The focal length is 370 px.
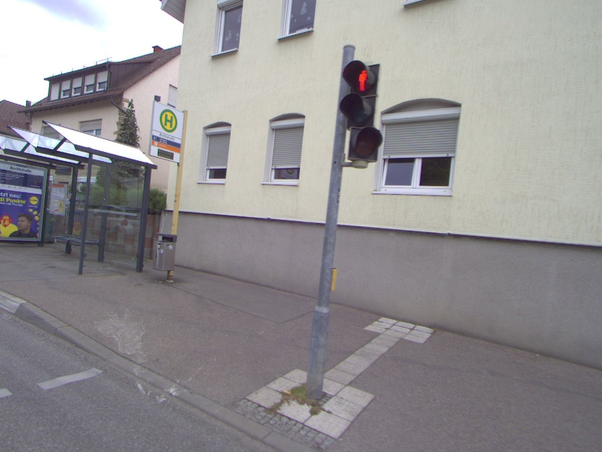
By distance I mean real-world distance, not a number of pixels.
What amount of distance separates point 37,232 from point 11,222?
2.29 ft

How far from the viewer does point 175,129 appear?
7.39 meters

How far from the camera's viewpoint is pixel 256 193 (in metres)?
8.37

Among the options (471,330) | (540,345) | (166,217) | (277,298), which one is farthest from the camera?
(166,217)

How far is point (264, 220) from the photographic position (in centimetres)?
809

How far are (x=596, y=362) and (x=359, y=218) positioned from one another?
3875mm

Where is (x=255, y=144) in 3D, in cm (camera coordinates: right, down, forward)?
(-104, -179, 849)

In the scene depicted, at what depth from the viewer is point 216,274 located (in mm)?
8784

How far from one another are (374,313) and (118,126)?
1632 centimetres

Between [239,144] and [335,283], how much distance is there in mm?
6049

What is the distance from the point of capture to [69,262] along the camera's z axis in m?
8.26

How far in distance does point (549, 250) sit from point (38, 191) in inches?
468

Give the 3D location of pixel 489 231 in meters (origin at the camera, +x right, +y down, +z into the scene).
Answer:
(2.88, 0.08, 5.85)

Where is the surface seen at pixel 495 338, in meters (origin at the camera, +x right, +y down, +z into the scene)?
(2.89, 1.61, 5.67)

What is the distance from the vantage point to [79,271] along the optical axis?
7.30m

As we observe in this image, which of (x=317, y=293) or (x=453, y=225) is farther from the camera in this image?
(x=317, y=293)

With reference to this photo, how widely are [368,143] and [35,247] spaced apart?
10.7m

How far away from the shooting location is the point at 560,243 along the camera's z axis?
208 inches

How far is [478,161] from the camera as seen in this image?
601 centimetres

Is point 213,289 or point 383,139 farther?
point 213,289

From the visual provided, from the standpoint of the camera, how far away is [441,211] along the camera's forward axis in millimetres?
6238

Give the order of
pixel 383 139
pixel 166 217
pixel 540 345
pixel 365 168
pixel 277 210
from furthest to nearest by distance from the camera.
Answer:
pixel 166 217 → pixel 277 210 → pixel 540 345 → pixel 365 168 → pixel 383 139

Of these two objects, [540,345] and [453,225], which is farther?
[453,225]
